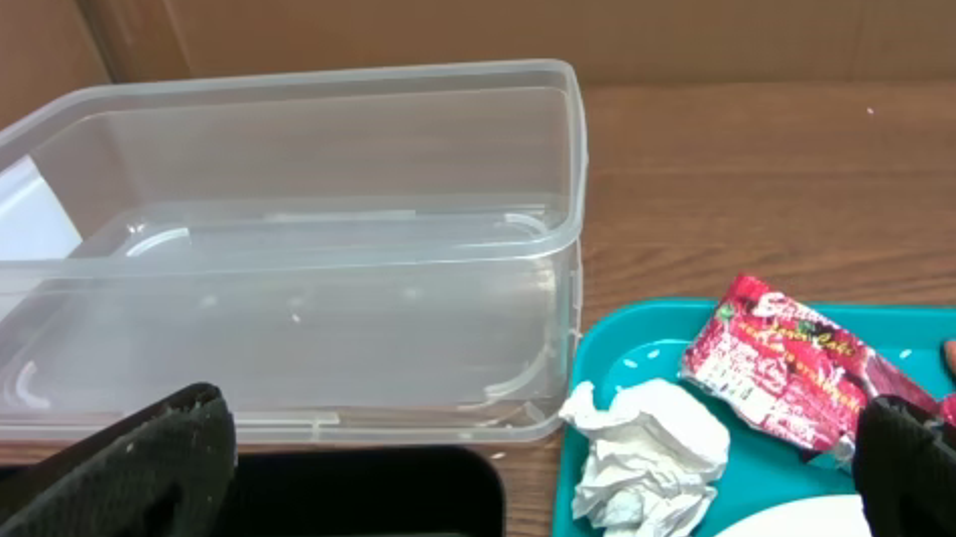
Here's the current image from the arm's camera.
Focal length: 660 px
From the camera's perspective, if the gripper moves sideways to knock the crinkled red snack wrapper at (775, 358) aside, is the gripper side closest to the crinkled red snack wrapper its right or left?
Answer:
right
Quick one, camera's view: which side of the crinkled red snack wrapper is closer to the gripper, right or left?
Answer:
left
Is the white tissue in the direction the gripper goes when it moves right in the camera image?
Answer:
yes
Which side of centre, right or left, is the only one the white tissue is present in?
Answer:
right
